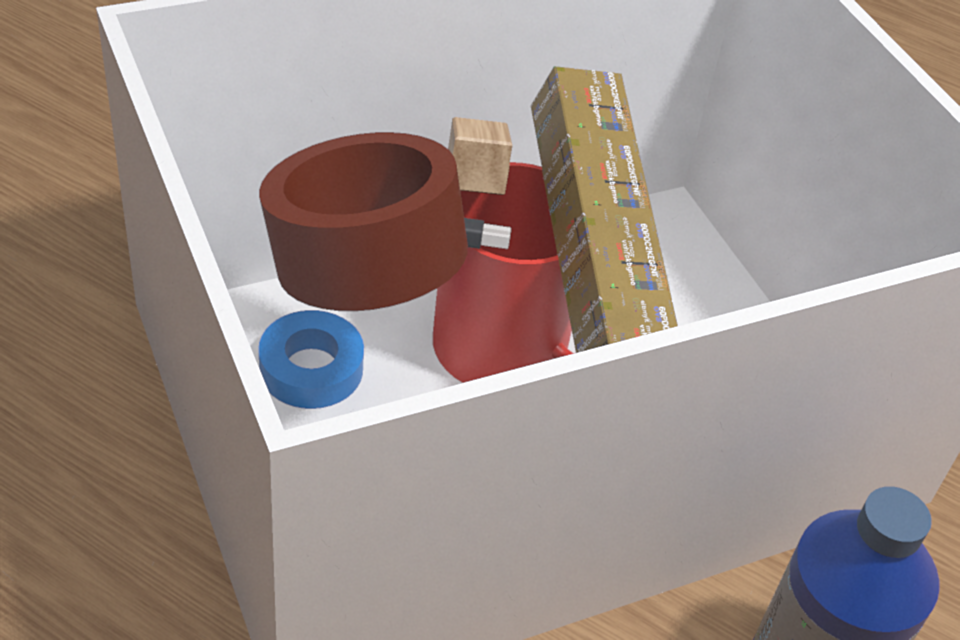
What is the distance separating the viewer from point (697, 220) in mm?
952

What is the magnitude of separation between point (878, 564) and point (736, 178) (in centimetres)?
35.7

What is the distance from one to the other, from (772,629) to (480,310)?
239 mm

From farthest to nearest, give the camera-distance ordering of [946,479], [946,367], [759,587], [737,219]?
1. [737,219]
2. [946,479]
3. [759,587]
4. [946,367]

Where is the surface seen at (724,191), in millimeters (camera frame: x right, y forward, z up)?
(167, 925, 88)

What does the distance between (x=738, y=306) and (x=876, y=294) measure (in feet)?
0.949

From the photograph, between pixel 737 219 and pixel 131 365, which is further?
pixel 737 219

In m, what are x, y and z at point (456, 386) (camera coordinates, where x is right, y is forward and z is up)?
(-0.009, 0.544, -0.027)

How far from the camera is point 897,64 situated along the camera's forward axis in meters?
0.729

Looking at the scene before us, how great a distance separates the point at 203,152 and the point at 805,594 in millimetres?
409

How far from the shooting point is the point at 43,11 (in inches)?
41.41

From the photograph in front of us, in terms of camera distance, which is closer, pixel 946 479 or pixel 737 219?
pixel 946 479

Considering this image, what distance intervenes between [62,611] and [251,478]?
0.646ft

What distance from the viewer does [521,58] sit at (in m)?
0.824

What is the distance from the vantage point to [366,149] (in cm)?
71.9

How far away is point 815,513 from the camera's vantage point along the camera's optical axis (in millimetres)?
751

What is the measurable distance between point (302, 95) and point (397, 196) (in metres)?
0.096

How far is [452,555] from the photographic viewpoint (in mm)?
624

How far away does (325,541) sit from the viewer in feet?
1.879

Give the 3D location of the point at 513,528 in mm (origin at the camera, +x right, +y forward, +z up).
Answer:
(16, 629, -97)

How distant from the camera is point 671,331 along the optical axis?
575 mm

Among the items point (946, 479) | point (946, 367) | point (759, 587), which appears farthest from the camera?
point (946, 479)

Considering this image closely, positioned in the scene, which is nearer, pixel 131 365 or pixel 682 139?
pixel 131 365
